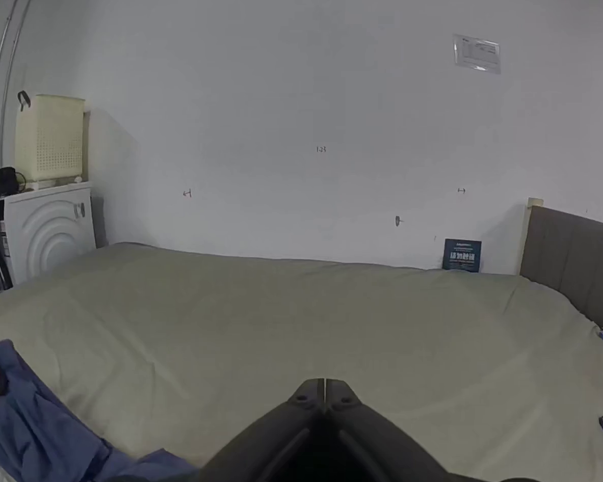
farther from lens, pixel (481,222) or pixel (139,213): Pixel (139,213).
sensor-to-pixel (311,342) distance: 59.1 cm.
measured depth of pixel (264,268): 108.4 cm.
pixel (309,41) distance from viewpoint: 108.1 cm.
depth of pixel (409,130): 108.5 cm.
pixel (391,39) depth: 101.1 cm.
